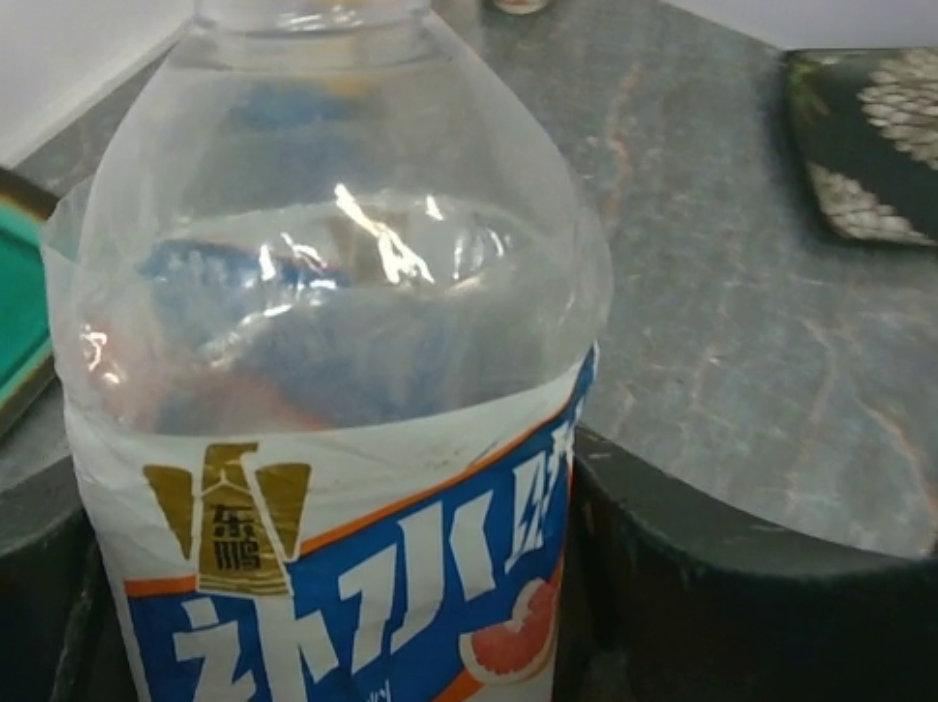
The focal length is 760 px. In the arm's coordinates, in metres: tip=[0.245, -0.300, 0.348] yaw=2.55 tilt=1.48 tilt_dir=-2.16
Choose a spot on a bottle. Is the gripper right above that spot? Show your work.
Bottle: pixel (258, 511)
Going straight down, the gripper lands at: (357, 391)
Error right in the picture ≈ -0.003 m
Error up in the picture ≈ -0.043 m
Picture right, in the arm's axes = (cos(yaw), sin(yaw)) = (cos(2.55), sin(2.55)) = (-0.830, 0.558)
Picture up, in the arm's axes = (-sin(yaw), cos(yaw)) = (-0.558, -0.830)
Move = error right × picture right + error up × picture up = -0.003 × (-0.830, 0.558) + (-0.043) × (-0.558, -0.830) = (0.026, 0.034) m
Goal = tip + move = (0.245, -0.300) + (0.026, 0.034) = (0.271, -0.266) m
Distance to move = √(0.026² + 0.034²) = 0.043 m
Lined up (within 0.02 m)? 0.043 ≥ 0.02, so no
